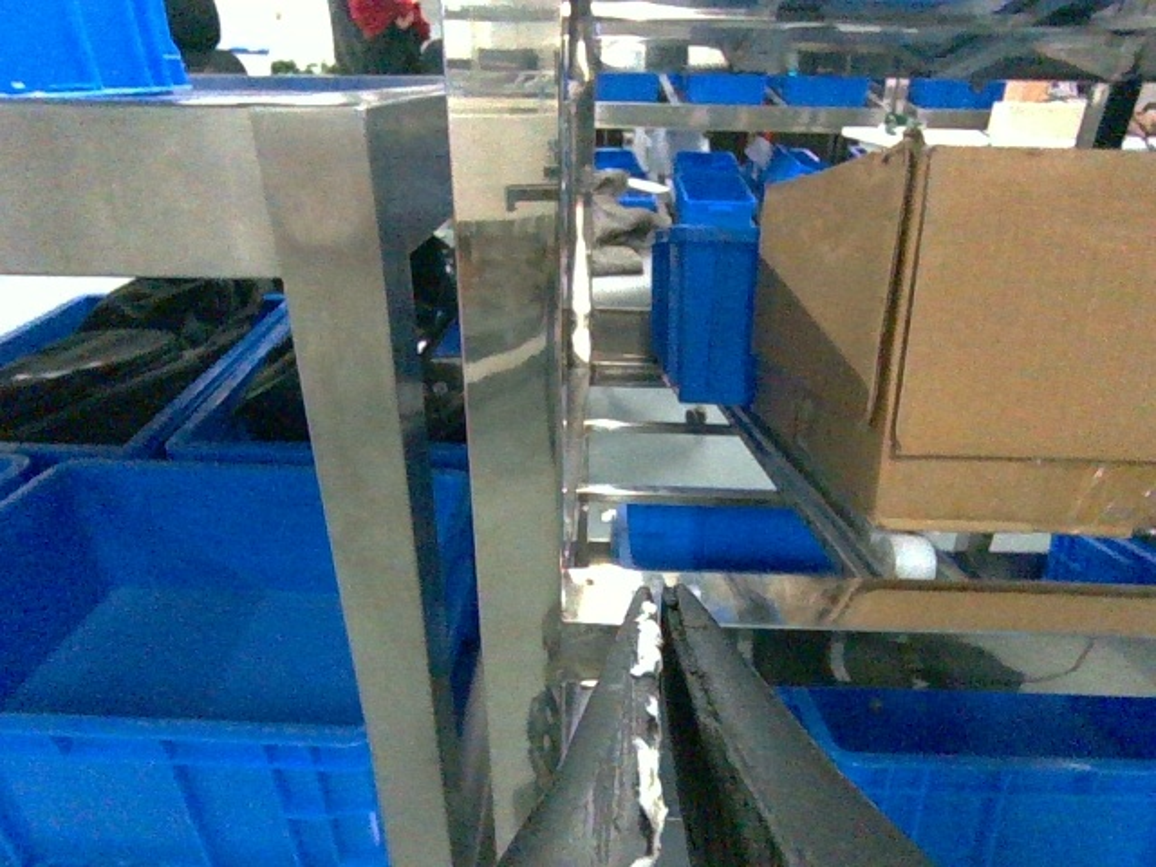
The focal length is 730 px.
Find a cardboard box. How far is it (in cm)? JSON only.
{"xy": [958, 298], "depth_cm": 35.2}
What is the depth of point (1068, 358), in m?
0.359
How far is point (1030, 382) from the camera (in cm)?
36.3
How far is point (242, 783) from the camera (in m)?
0.470
